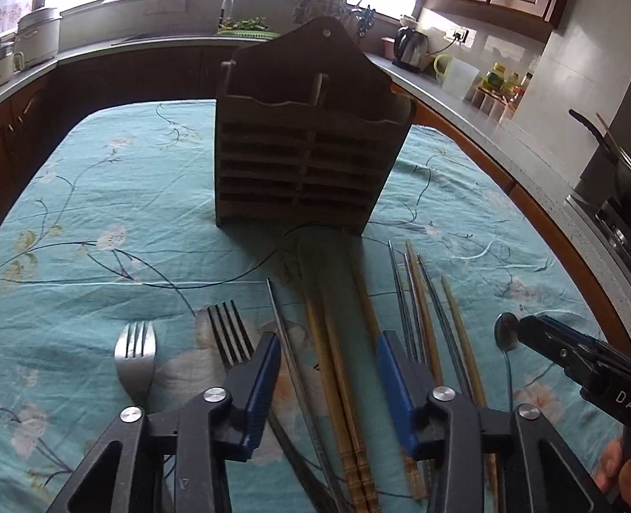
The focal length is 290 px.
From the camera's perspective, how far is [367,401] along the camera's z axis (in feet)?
0.605

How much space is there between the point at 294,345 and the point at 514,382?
0.674 feet

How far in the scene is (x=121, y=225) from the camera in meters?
0.238

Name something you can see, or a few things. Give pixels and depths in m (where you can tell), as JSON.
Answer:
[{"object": "round spoon", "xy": [505, 324], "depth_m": 0.261}, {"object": "rice cooker", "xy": [38, 35]}, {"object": "slatted wooden utensil holder", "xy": [305, 146], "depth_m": 0.221}, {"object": "stove", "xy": [616, 230]}, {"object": "teal floral tablecloth", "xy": [109, 223], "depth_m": 0.237}, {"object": "kettle", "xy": [409, 50], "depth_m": 1.238}]

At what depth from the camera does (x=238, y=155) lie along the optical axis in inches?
8.55

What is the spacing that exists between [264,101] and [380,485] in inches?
11.71

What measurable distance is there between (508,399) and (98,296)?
0.351 m

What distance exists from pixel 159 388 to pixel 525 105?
48.45 inches

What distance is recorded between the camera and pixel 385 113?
239 millimetres

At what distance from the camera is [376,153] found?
0.765 feet

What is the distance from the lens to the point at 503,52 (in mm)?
937

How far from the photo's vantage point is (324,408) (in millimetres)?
175

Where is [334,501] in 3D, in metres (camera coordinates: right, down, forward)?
(0.010, 0.143, 0.133)

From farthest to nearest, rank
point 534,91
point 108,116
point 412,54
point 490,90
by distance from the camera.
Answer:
point 412,54 → point 490,90 → point 534,91 → point 108,116

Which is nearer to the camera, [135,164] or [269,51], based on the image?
[269,51]

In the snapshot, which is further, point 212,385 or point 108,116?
point 108,116

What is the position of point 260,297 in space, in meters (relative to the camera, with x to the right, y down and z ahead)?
(-0.041, 0.031, 0.223)

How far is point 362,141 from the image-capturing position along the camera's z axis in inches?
8.80
